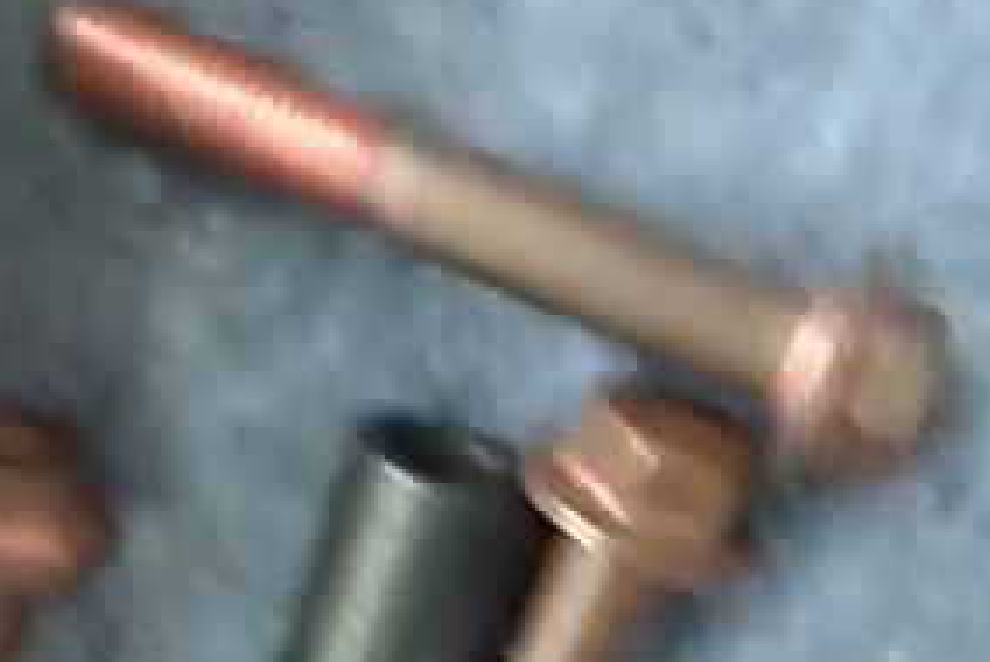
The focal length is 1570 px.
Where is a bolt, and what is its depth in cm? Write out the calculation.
Pixel: (848, 366)
Edges: (108, 0), (929, 415)
Span in pixels = sqrt((929 - 108)^2 + (415 - 0)^2) = 920 px
Actual span: about 7.4 cm
Depth = focal length * actual span / span in pixels = 1570 * 7.4 / 920 = 12.6 cm
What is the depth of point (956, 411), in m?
0.13
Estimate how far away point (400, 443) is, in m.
0.14
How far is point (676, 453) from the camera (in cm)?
12.4
